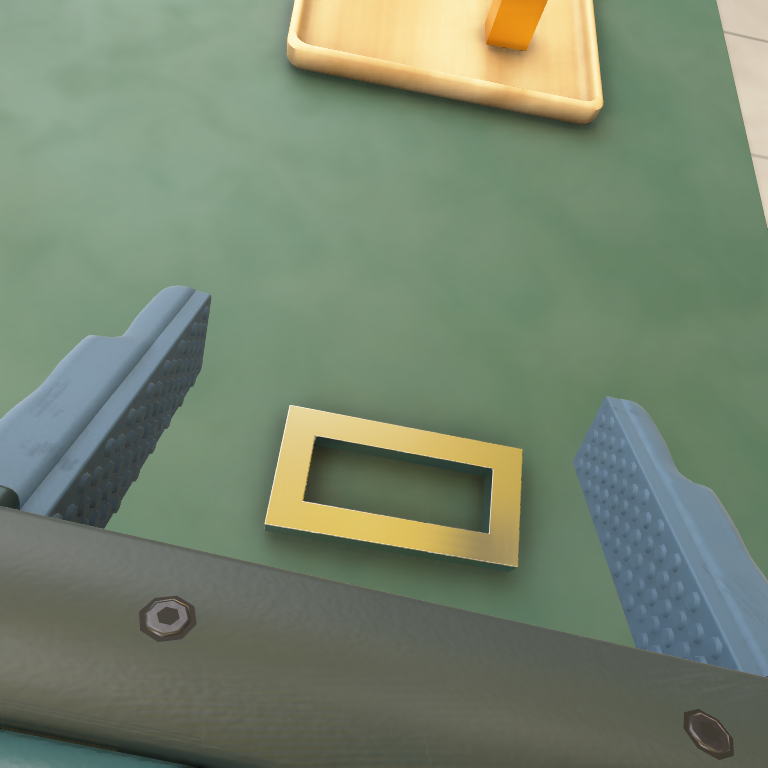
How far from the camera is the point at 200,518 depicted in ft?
0.604

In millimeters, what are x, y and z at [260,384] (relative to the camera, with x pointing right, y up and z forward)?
(-38, 0, 204)

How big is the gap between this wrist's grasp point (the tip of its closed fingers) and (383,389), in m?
0.058

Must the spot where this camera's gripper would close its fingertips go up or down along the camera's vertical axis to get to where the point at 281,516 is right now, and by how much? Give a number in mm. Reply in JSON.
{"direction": "down", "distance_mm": 37}

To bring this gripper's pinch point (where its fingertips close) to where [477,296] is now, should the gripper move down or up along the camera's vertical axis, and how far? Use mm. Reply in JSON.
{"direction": "up", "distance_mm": 30}

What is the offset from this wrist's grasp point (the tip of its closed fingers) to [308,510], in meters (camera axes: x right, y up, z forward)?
(-0.025, -0.035, 0.030)

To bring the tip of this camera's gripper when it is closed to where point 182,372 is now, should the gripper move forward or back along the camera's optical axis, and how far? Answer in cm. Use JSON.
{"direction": "back", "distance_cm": 2.0}

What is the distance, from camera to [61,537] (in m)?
0.061

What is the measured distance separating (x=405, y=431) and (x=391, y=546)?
0.034 metres

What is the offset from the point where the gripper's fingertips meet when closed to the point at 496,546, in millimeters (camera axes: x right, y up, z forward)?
(28, -47, 35)

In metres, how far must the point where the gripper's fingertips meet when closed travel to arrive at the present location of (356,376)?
0.060

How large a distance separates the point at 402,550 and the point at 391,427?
0.118ft

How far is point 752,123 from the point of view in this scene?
166.0 centimetres

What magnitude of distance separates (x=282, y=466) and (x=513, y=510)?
0.068 meters

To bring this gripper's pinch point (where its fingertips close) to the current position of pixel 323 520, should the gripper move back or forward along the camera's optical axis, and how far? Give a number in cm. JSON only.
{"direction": "forward", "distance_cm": 2.9}

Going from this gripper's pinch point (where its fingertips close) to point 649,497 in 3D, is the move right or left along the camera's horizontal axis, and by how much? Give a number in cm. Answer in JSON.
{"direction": "right", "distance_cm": 4.5}

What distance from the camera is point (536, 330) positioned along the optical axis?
0.231 meters

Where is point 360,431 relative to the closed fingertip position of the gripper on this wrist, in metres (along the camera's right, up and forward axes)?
(-0.011, -0.014, 0.042)

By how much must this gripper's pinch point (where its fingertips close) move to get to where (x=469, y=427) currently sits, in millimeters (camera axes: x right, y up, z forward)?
(23, -14, 58)

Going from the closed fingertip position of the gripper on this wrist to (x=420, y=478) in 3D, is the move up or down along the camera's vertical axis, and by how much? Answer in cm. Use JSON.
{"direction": "down", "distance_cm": 2.9}
